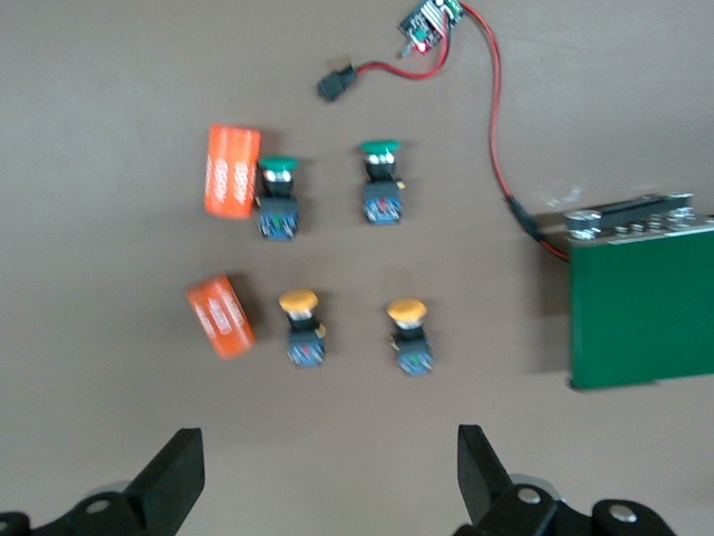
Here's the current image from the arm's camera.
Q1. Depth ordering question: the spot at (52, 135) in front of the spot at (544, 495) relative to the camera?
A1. Nope.

